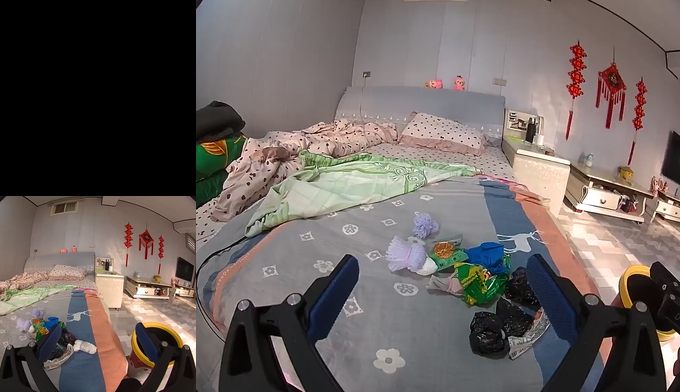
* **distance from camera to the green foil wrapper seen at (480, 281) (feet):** 1.1
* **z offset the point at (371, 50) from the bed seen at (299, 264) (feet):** 6.0
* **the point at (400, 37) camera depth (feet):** 6.8
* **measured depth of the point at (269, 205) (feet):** 1.9
